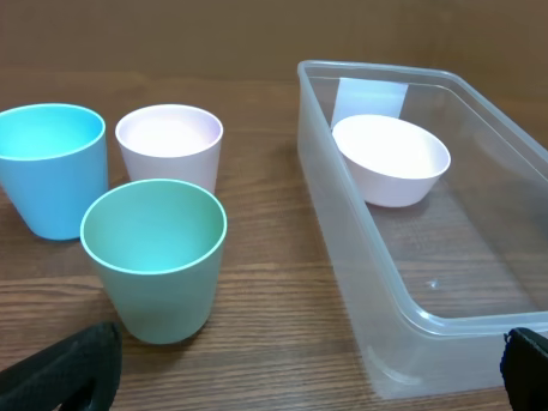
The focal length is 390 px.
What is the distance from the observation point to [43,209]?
0.291 m

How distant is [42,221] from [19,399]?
0.870 feet

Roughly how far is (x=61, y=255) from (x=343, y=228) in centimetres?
21.1

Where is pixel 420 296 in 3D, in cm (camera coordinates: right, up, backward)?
(11.7, -7.3, -30.0)

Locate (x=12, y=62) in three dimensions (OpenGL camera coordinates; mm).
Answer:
(-346, 190, -553)

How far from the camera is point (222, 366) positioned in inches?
9.80

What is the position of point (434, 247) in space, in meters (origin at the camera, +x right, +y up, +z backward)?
(0.148, -0.039, -0.345)

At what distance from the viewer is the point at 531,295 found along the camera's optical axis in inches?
12.03

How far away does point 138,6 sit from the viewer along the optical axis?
0.521 metres

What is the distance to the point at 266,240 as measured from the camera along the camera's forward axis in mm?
337

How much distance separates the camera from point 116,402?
0.229 m

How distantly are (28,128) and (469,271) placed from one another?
37.0 cm

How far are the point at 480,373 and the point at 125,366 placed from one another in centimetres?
21.3

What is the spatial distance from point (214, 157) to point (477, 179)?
26.3 cm

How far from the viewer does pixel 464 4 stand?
1.801 feet

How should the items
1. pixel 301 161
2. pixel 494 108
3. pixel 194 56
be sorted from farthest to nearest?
pixel 194 56 → pixel 301 161 → pixel 494 108

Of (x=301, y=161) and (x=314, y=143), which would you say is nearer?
(x=314, y=143)

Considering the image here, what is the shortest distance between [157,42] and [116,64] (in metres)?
0.066

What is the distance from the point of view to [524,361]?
8.1 centimetres

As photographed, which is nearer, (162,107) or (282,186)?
(162,107)

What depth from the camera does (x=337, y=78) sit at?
1.334 ft

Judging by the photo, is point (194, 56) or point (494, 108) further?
point (194, 56)

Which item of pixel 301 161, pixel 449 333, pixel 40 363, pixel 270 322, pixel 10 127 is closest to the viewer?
pixel 40 363
